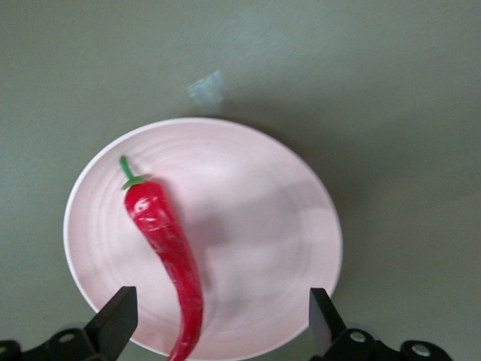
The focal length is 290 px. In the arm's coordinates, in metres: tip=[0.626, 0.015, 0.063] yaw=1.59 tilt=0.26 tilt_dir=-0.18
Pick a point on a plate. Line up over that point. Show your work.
Plate: pixel (258, 214)
Spot straight below the gripper: (233, 239)
Gap right in the picture ≈ 0.019 m
Gap up in the picture ≈ 0.021 m
Picture right, in the arm's axes = (cos(yaw), sin(yaw)) = (cos(1.59), sin(1.59)) = (-0.019, 1.000)
Picture up, in the arm's axes = (-sin(yaw), cos(yaw)) = (-1.000, -0.019)
Move = gap right × picture right + gap up × picture up = 0.019 × (-0.019, 1.000) + 0.021 × (-1.000, -0.019) = (-0.021, 0.019) m
Target = tip + move = (0.626, 0.015) + (-0.021, 0.019) = (0.605, 0.034) m
Distance to move = √((-0.021)² + 0.019²) = 0.028 m
Lined up to begin with (within 0.02 m)? 0.028 ≥ 0.02, so no
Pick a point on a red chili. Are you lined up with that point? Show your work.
Red chili: pixel (151, 210)
Spot straight below the gripper: (233, 239)
Gap right in the picture ≈ -0.055 m
Gap up in the picture ≈ 0.029 m
Picture right, in the arm's axes = (cos(yaw), sin(yaw)) = (cos(1.59), sin(1.59)) = (-0.019, 1.000)
Picture up, in the arm's axes = (-sin(yaw), cos(yaw)) = (-1.000, -0.019)
Move = gap right × picture right + gap up × picture up = -0.055 × (-0.019, 1.000) + 0.029 × (-1.000, -0.019) = (-0.028, -0.056) m
Target = tip + move = (0.626, 0.015) + (-0.028, -0.056) = (0.598, -0.041) m
Distance to move = √((-0.028)² + (-0.056)²) = 0.063 m
Lined up (within 0.02 m)? 0.063 ≥ 0.02, so no
